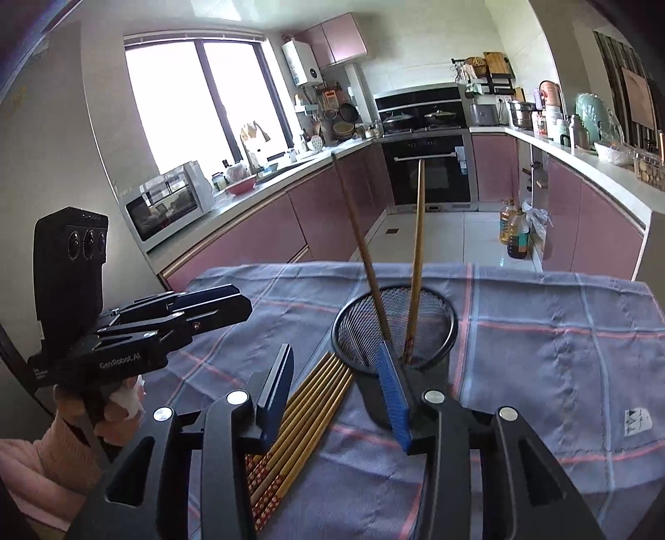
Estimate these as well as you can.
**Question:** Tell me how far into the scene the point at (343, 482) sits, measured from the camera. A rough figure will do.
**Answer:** 17 cm

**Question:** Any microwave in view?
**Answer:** yes

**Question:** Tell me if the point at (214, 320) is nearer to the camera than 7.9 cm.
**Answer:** no

